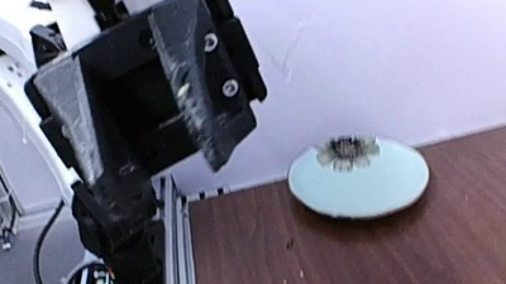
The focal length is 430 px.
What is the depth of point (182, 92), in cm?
11.9
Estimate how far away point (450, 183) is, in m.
0.58
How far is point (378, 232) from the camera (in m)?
0.52
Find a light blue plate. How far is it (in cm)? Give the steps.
Location: (354, 177)
Edges: (289, 177), (428, 177)
Size in the image = 428 − 289 = 139 px
Real size ≈ 19.5 cm
Distance = focal length × real size ÷ size in the image = 430 × 19.5 ÷ 139 = 60.3 cm
